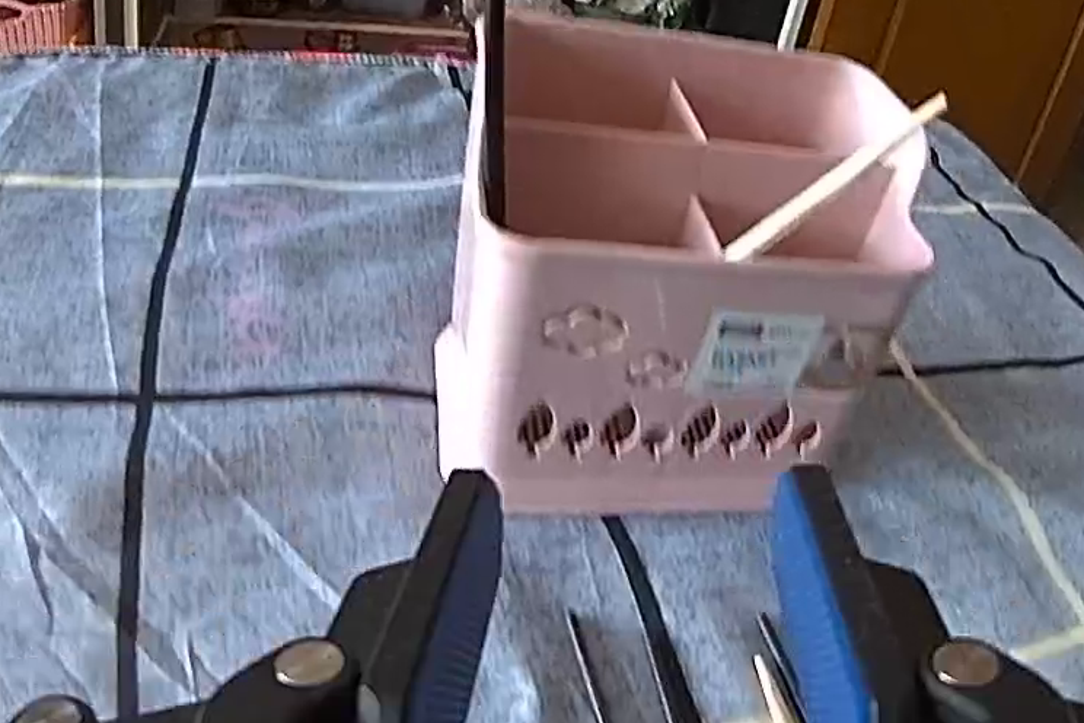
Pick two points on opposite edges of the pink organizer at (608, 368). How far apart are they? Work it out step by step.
True size ~ 16.9 cm
Edges: (652, 511), (725, 40)
Size in the image = sqrt((725 - 652)**2 + (511 - 40)**2) = 477 px
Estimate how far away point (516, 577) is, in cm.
26.9
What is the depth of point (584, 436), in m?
0.29
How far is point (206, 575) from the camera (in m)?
0.24
